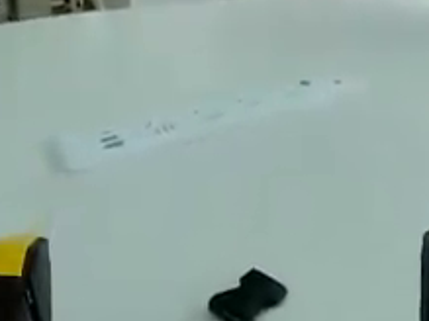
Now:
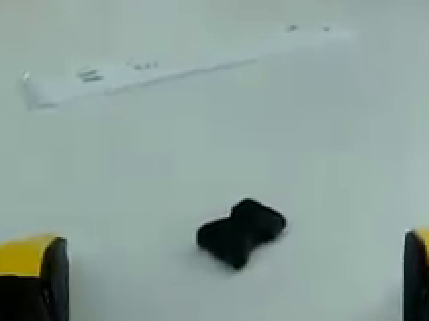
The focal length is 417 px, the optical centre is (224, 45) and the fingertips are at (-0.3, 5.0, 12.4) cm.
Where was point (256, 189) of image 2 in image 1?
[263, 261]
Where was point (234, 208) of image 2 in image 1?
[242, 278]
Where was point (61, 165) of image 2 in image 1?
[85, 233]
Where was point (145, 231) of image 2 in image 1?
[161, 298]
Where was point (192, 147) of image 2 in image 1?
[205, 216]
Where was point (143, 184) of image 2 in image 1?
[160, 253]
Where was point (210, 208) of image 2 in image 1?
[220, 276]
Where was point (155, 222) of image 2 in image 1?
[167, 288]
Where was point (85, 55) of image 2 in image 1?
[103, 112]
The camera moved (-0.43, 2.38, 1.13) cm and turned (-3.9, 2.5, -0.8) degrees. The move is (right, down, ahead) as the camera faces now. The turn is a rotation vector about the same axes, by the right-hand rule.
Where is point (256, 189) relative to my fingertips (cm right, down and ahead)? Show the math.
In image 1: (263, 261)
Lens distortion: too large to triangulate
Depth ≈ 16.6 cm
Right of the camera ≈ 1.3 cm
Down from the camera ≈ 6.0 cm
Offset = (right, down, depth) − fingertips = (1.3, 6.0, 16.6) − (-0.3, 5.0, 12.4) = (1.6, 1.0, 4.2) cm
Between the fingers? no
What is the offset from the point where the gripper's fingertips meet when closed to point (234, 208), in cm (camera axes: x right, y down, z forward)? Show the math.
In image 1: (242, 278)
Lens distortion: too large to triangulate
Depth ≈ 14.4 cm
Right of the camera ≈ 0.4 cm
Down from the camera ≈ 5.9 cm
Offset = (right, down, depth) − fingertips = (0.4, 5.9, 14.4) − (-0.3, 5.0, 12.4) = (0.7, 0.9, 2.0) cm
Between the fingers? no
